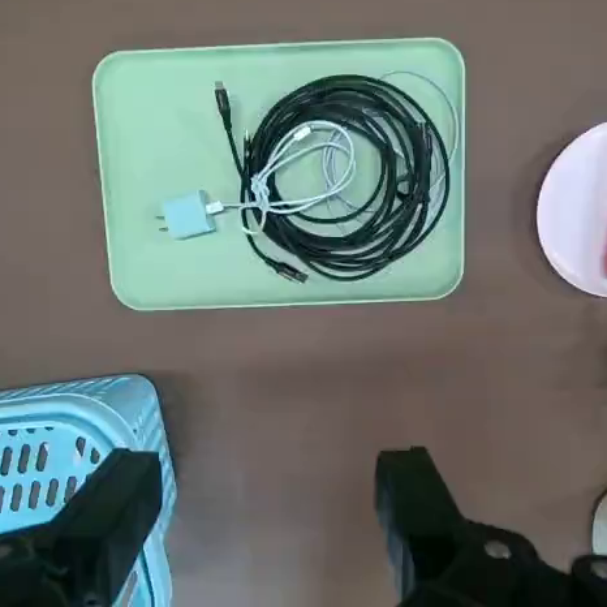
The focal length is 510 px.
width of the green tray in scene	10.6 in
longest extent of the green tray	15.1 in
the charger depth	20.8 in
